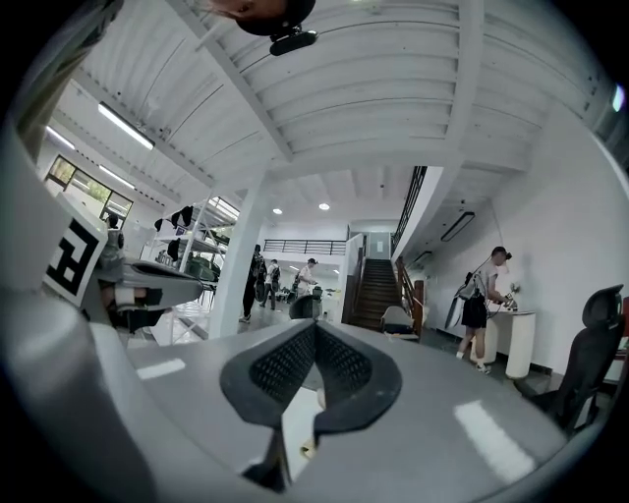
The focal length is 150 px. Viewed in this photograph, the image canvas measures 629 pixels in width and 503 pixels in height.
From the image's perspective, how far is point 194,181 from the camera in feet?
8.14

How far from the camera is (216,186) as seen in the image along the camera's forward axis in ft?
7.90

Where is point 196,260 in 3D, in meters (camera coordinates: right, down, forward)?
(-1.339, 0.157, 1.329)

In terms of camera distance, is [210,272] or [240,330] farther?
[240,330]

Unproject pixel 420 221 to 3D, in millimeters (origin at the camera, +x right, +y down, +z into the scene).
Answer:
(1892, -469, 2458)

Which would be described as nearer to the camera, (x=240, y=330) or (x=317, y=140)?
(x=317, y=140)

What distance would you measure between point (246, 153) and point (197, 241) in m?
1.44

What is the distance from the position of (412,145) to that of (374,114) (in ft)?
1.69

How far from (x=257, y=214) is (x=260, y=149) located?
0.97 meters

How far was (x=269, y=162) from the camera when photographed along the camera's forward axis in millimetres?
1922

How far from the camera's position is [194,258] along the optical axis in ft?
4.39

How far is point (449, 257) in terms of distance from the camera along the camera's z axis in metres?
3.11

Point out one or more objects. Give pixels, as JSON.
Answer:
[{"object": "person", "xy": [481, 307]}]

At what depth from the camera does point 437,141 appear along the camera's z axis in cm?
117.5

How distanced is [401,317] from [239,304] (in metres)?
2.14

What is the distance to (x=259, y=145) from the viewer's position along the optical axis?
1.73 meters

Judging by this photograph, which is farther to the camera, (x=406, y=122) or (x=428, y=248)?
(x=428, y=248)

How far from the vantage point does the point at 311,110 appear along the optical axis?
122.8 cm
